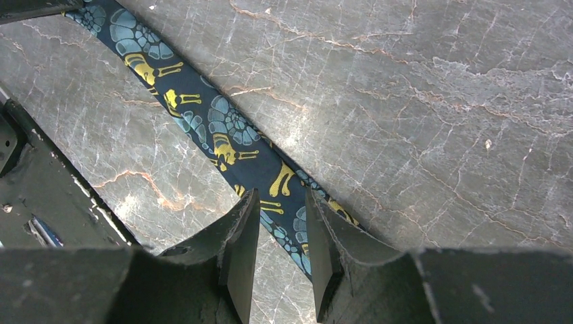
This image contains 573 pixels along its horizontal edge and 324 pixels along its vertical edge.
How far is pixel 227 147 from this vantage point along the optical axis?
20.9 centimetres

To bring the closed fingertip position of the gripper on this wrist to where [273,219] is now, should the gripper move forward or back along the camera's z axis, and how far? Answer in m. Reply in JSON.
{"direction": "forward", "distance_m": 0.048}

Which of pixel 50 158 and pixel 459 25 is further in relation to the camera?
pixel 50 158

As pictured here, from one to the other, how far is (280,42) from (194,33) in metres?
0.074

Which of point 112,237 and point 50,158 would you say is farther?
point 50,158

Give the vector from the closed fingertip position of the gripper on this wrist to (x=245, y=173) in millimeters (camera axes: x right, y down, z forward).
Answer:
(-26, -9, 55)

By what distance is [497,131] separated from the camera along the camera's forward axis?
0.547 ft

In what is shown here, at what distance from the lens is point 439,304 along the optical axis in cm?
3.1

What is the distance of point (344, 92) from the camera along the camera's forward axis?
0.194 m

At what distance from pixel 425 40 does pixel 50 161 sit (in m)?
0.337

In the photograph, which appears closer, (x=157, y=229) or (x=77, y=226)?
(x=157, y=229)

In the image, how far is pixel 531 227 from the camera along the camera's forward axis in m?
0.162

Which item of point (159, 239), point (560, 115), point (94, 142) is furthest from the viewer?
point (94, 142)

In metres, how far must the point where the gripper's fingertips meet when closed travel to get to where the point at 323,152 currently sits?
0.061

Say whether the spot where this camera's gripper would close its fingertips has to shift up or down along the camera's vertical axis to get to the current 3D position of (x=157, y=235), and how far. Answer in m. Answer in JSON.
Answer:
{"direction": "down", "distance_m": 0.043}

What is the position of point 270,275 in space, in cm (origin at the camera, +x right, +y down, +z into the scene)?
(-1.0, 8.1, 21.0)

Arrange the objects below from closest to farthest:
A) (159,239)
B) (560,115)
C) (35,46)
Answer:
(560,115) → (159,239) → (35,46)

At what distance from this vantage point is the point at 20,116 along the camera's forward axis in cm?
29.2

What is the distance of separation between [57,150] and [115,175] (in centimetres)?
7.7

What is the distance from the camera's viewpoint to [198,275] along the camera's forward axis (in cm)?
5.0

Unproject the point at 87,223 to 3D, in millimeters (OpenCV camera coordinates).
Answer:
(-181, 55, 265)

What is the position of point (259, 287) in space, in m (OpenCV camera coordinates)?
(-0.019, 0.091, 0.213)

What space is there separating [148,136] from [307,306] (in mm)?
183

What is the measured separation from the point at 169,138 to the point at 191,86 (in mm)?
48

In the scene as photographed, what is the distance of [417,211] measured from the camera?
0.590 feet

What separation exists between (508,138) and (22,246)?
41.1 cm

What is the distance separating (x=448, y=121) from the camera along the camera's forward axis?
0.573 ft
